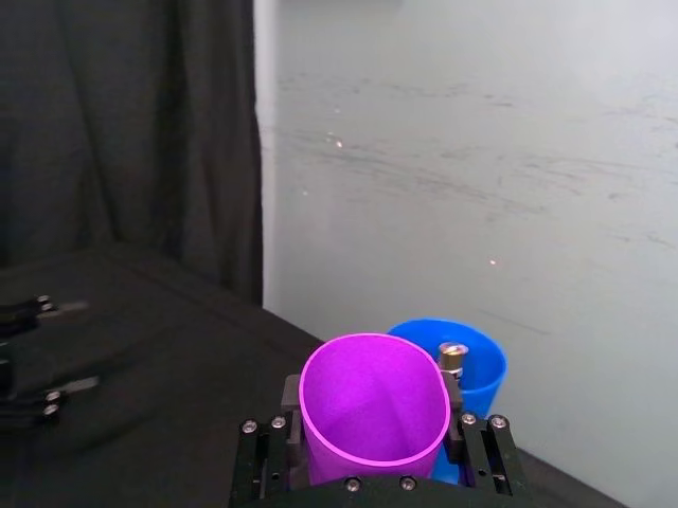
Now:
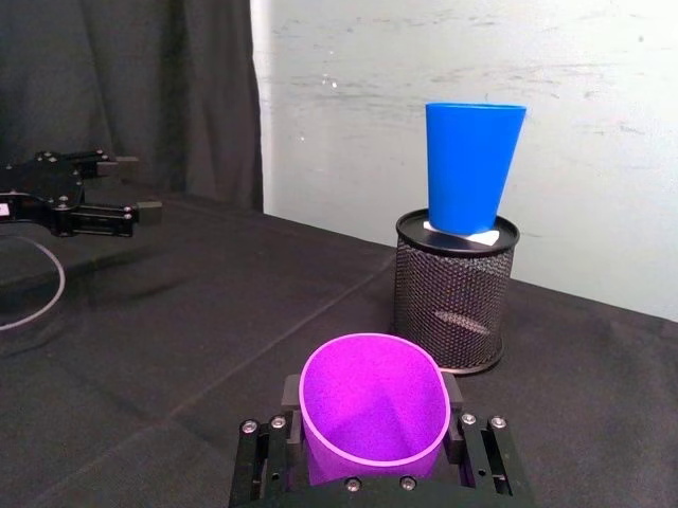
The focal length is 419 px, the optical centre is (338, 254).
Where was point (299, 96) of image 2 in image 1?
[303, 151]
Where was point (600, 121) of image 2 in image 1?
[625, 226]
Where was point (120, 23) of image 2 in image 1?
[113, 83]
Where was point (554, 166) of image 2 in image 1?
[571, 266]
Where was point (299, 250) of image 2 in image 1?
[273, 371]
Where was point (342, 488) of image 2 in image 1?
on the gripper
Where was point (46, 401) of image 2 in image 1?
out of view
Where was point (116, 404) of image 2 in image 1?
out of view
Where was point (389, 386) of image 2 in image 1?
moved
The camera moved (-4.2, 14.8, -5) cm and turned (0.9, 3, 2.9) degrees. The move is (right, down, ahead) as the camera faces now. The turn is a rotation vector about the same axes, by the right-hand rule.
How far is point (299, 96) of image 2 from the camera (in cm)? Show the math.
Match in image 1: (303, 151)
Lens distortion: small
With the camera's turn undone = (303, 151) rotated by (-0.9, -3, -2.9) degrees = (276, 160)
Shift in y = 160 − 96 = 64 px
Pixels from centre = 160 − 254 = -94 px
Depth = (focal length × move down − pixels from centre × move ahead) ÷ shift = (419 × 14.8 − (-94) × (-5)) ÷ 64 = (6201.2 − 470) ÷ 64 = 5731.2 ÷ 64 = 89.5 cm
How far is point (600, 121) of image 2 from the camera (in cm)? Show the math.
Match in image 1: (625, 226)
Lens distortion: small
With the camera's turn undone = (625, 226) rotated by (-0.9, -3, -2.9) degrees = (592, 220)
Shift in y = 220 − 121 = 99 px
Pixels from centre = 220 − 254 = -34 px
Depth = (focal length × move down − pixels from centre × move ahead) ÷ shift = (419 × 14.8 − (-34) × (-5)) ÷ 99 = (6201.2 − 170) ÷ 99 = 6031.2 ÷ 99 = 60.9 cm
